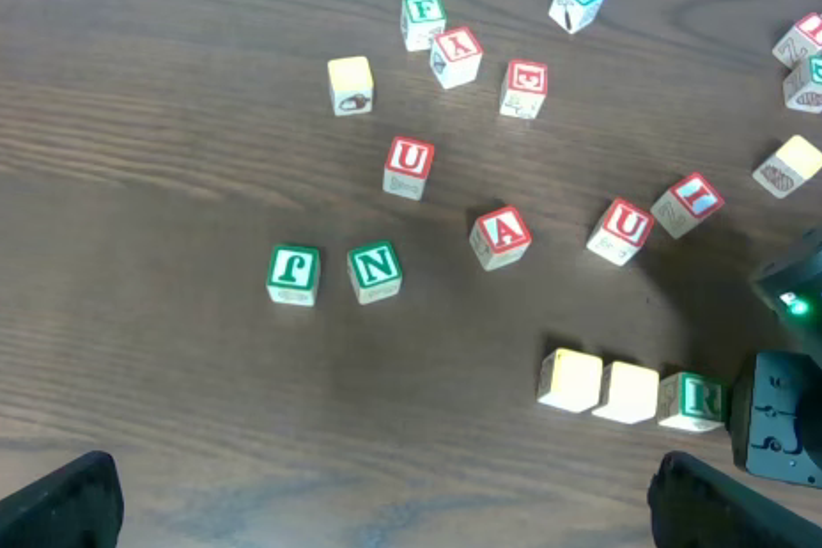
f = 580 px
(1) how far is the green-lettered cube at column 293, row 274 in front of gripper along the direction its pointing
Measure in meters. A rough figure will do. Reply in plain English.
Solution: Along where the gripper points, the separation between its tips and the green-lettered cube at column 293, row 274 is 0.27m.
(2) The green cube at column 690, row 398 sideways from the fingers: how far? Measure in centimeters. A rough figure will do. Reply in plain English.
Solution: The lateral offset of the green cube at column 690, row 398 from the gripper fingertips is 19cm to the right.
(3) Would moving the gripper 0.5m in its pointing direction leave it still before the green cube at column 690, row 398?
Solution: no
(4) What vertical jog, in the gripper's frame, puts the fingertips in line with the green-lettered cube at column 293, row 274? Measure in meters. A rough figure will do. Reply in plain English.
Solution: The up/down offset of the green-lettered cube at column 293, row 274 from the tool axis, in gripper coordinates, is 0.09m down.
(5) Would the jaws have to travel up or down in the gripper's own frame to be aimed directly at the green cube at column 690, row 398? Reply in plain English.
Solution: To aim directly at the green cube at column 690, row 398, the end effector must shift, in its own frame, down.
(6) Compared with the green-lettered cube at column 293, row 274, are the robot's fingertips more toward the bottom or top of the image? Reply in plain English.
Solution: The robot's fingertips are closer to the bottom edge than the green-lettered cube at column 293, row 274.
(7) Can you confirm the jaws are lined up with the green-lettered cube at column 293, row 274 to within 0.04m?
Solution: no
